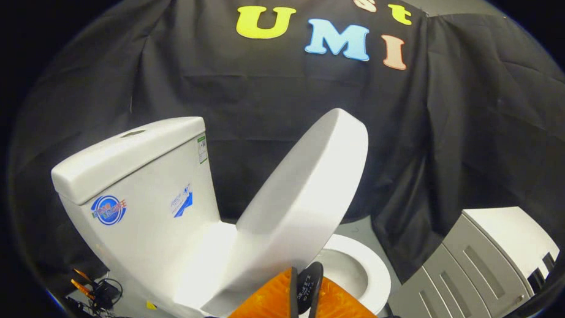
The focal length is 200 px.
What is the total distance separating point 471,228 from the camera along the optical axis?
0.27m

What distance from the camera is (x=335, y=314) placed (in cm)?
6.7

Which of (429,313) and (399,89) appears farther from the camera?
(399,89)

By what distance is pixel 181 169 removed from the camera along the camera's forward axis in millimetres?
317

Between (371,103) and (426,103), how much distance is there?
0.35m

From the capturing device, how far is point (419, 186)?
934mm

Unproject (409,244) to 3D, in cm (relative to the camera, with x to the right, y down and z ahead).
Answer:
(69.6, 52.1, 85.2)

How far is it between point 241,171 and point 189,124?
27.04 inches

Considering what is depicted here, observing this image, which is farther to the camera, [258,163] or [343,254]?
[258,163]

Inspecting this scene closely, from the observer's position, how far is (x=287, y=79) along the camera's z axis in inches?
36.76

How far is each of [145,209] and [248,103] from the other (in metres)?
0.82

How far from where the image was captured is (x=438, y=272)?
32.2 centimetres

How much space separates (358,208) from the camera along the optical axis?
44.83 inches

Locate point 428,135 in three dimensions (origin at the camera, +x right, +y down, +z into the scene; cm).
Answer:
(80.5, -18.7, 91.6)

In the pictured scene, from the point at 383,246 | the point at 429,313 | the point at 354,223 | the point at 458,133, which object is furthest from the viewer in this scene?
the point at 354,223

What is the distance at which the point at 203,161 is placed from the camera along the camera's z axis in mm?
407

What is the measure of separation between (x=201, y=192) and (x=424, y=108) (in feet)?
3.91
